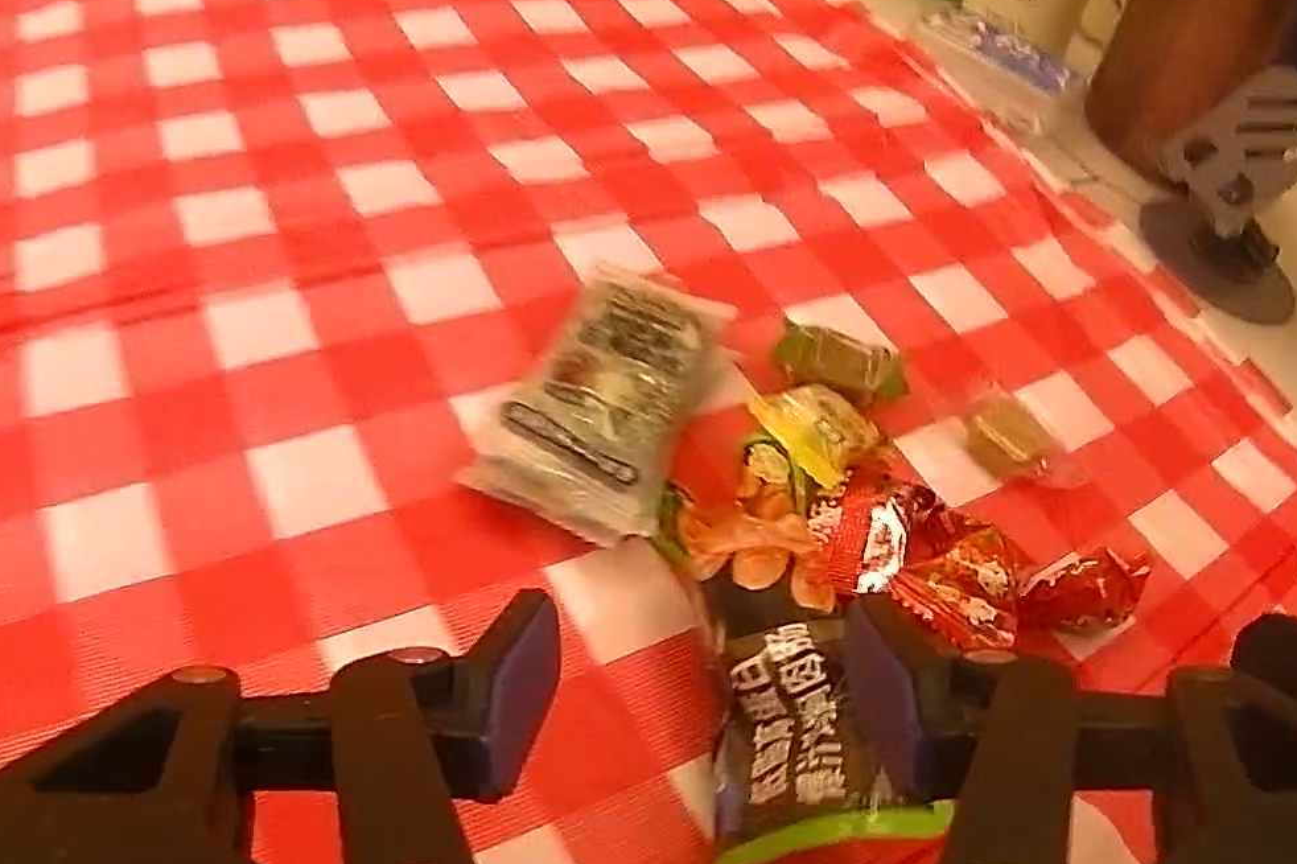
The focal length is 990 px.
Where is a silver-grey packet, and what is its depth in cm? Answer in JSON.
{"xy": [609, 410], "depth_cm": 23.7}
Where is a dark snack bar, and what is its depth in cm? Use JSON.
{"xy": [781, 727], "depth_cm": 17.5}
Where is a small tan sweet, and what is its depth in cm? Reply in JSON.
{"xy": [1012, 443], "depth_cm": 27.7}
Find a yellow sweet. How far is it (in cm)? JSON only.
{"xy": [814, 436], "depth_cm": 24.5}
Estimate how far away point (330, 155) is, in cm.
31.4
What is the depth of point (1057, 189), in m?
0.411
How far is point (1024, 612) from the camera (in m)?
0.233
